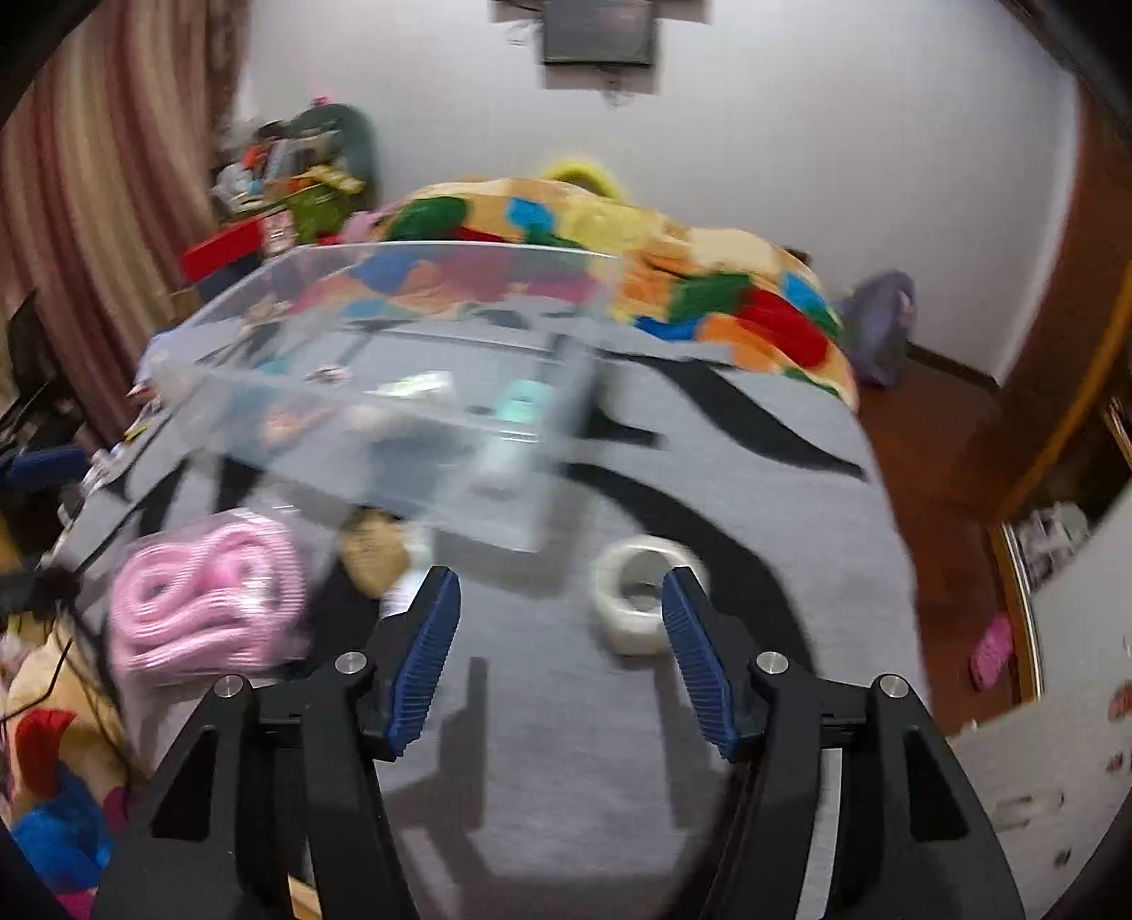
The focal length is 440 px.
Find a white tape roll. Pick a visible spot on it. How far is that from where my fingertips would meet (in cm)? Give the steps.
Where the fingertips would meet: pixel (559, 590), depth: about 12.9 cm
White tape roll: pixel (630, 570), depth: about 15.3 cm
Forward = object depth - fingertip depth = 15.3 - 12.9 = 2.4 cm
Right of the fingertips: about 2.6 cm
Down from the fingertips: about -0.1 cm
Total distance = sqrt(forward^2 + right^2 + down^2) = sqrt(2.4^2 + 2.6^2 + (-0.1)^2) = 3.5 cm
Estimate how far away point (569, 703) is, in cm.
13.6
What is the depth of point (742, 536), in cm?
18.0
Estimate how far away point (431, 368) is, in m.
0.270
